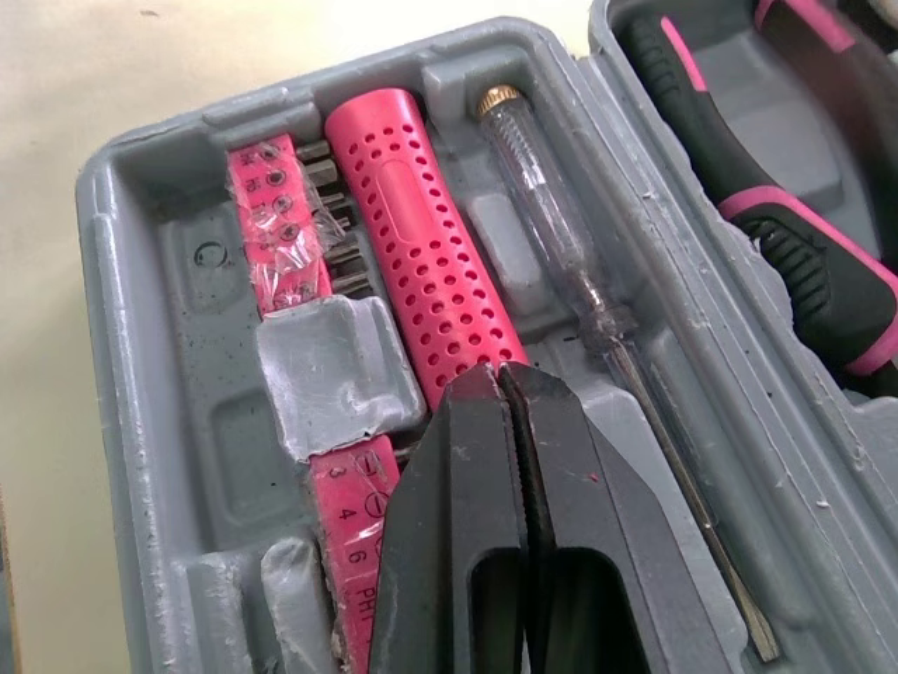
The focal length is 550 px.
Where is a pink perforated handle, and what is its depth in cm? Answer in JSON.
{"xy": [420, 239], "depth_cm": 11.2}
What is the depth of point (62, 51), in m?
0.164
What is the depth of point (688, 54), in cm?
12.8
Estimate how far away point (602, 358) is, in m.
0.111
